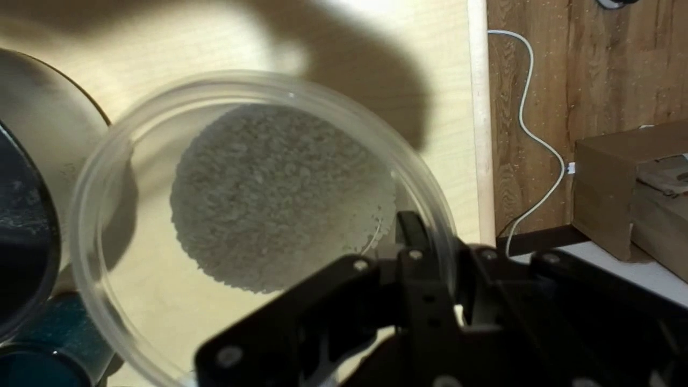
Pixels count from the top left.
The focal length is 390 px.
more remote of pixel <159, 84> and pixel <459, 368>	pixel <159, 84>
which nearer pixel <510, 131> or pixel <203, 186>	pixel <203, 186>
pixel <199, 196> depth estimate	194 millimetres
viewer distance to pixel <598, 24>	1239 millimetres
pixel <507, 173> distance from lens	1398 millimetres
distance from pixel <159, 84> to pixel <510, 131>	1212 millimetres
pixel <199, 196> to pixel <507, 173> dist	1366 millimetres
